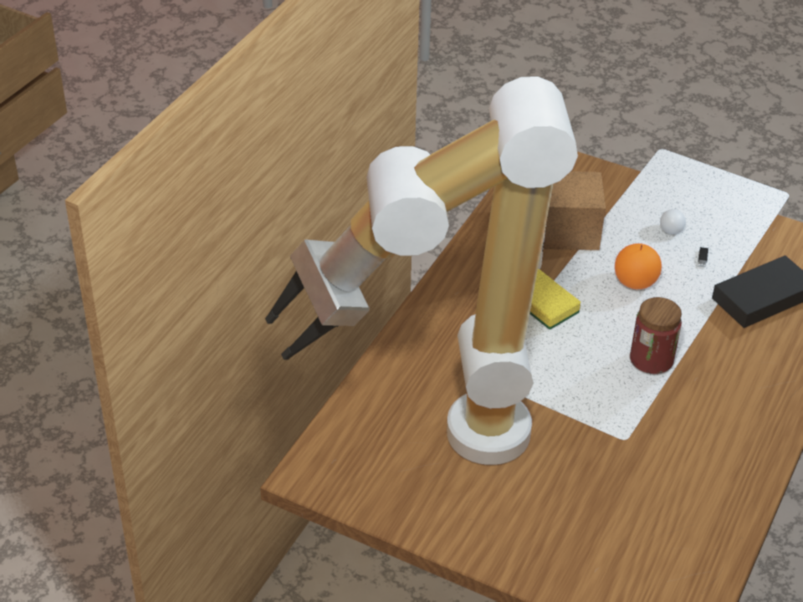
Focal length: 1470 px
Operator: what is distance of the sponge at (552,302) to the camera
Robot: about 7.5 feet
Operator: For this image, determine the depth of the plug at (703,257).
Robot: about 7.9 feet
Operator: Quick one: depth of the ball at (672,221)?
Robot: about 8.0 feet
Operator: I need to know: is point (607,150) nearer the camera than the box at (761,291) is?
Robot: no
